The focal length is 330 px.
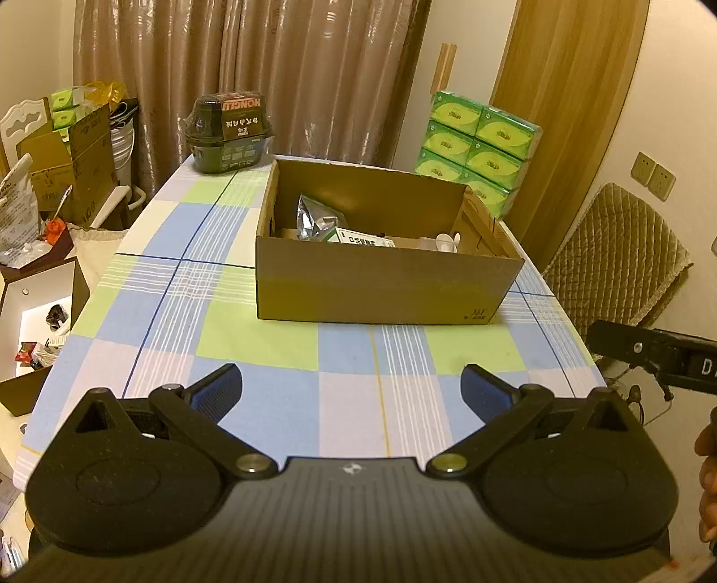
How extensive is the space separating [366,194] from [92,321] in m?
0.46

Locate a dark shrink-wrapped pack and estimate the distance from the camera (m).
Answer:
[230,132], 0.606 m

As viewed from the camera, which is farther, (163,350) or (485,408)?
(163,350)

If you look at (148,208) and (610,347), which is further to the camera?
(148,208)

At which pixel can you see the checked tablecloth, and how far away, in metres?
[278, 341], 0.379 metres

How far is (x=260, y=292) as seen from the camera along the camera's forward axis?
0.37 metres

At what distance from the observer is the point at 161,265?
1.414ft

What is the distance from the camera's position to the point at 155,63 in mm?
1134

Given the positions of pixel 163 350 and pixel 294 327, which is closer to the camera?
pixel 163 350

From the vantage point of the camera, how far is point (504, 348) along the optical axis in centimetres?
43.6

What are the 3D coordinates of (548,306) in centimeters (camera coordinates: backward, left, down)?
(-53.3, -35.4, 5.0)

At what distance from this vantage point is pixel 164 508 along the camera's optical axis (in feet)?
0.13

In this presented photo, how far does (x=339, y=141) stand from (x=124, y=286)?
137.9cm

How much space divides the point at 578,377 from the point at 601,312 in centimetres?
53.7

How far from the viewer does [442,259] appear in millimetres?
359

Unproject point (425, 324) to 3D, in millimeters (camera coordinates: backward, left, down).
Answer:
(-435, -94, 61)

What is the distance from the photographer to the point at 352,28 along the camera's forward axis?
1.18 metres

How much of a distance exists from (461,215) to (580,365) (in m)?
0.33

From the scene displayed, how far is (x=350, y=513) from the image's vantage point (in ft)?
0.15
